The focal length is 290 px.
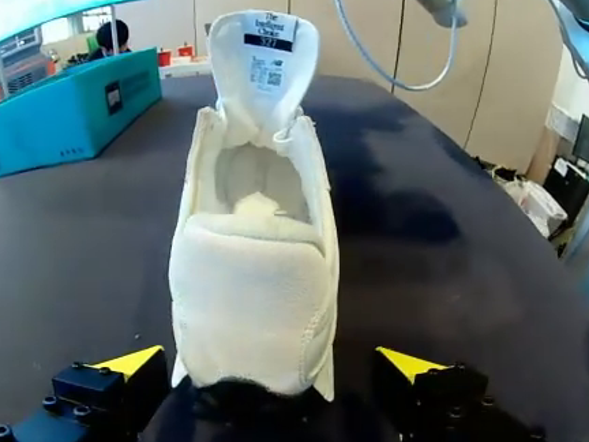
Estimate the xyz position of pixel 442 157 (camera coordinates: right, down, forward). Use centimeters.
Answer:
(24.7, -10.8, 42.9)

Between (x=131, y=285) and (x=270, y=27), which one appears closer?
(x=270, y=27)

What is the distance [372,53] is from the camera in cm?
186.8

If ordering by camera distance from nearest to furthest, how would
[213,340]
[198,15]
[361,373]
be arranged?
[213,340], [361,373], [198,15]

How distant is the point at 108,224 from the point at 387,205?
0.291 m

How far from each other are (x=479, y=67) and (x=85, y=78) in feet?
8.398

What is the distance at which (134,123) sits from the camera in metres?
0.480

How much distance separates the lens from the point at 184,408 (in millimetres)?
128

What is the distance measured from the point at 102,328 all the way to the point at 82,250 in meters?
0.097

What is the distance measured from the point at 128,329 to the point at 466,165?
19.95 inches

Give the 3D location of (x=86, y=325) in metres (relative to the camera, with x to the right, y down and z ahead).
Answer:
(-0.149, 0.073, 0.158)

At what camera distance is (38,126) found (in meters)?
0.303

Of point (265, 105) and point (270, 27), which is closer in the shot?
point (270, 27)

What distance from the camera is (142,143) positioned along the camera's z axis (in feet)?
1.311

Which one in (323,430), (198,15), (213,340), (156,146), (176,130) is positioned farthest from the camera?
(198,15)

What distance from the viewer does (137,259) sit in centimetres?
21.3

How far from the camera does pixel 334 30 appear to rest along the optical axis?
71.18 inches

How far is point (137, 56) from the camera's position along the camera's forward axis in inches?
18.07

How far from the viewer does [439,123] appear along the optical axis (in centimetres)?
214.7

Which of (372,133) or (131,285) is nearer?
(131,285)

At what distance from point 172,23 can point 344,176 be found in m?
2.424

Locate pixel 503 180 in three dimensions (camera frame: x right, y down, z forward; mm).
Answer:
(1990, -418, 2192)

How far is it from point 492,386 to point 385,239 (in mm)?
160
